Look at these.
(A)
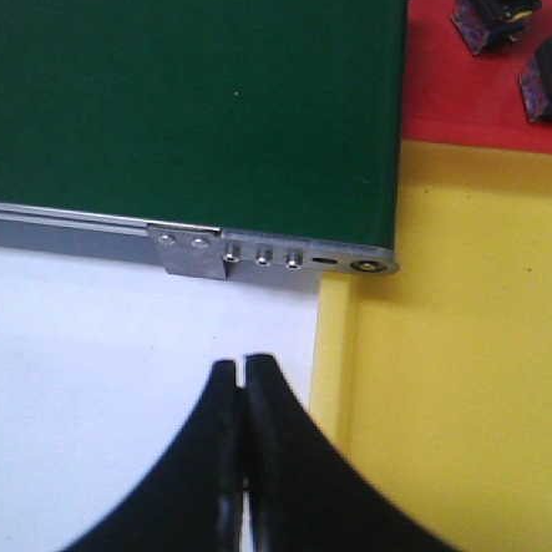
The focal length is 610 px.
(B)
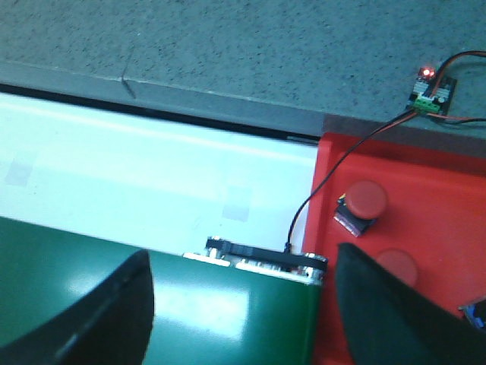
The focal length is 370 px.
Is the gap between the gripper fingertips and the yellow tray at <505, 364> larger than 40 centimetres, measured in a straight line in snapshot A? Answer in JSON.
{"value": false}
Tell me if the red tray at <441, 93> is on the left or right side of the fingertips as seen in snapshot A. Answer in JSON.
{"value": "right"}
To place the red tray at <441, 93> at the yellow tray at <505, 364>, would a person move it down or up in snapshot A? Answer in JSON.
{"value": "down"}
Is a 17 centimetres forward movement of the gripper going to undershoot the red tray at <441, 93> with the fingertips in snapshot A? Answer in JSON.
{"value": true}
